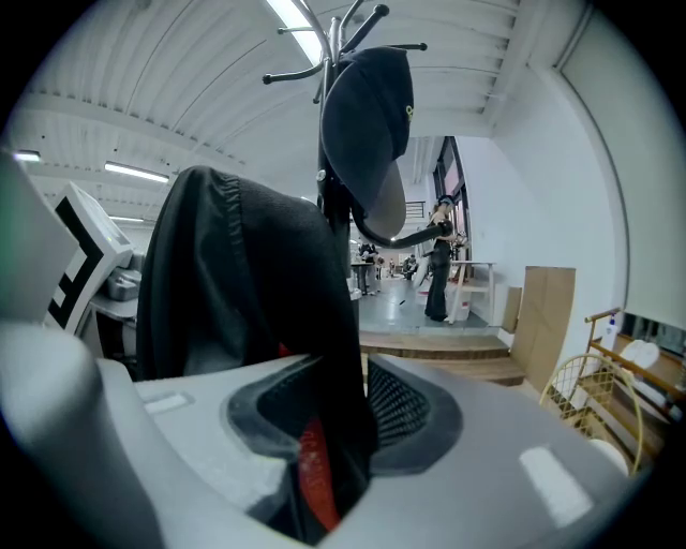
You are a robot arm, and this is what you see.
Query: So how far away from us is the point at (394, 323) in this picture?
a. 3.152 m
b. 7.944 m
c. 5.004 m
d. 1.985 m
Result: d
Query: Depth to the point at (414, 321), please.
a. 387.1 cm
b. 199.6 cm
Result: b
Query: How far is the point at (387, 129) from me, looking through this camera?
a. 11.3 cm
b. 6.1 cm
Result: a
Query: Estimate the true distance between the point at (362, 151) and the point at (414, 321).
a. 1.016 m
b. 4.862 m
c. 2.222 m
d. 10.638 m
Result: c
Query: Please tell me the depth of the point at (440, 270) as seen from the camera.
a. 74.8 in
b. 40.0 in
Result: a
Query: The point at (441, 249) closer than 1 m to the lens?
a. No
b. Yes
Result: a
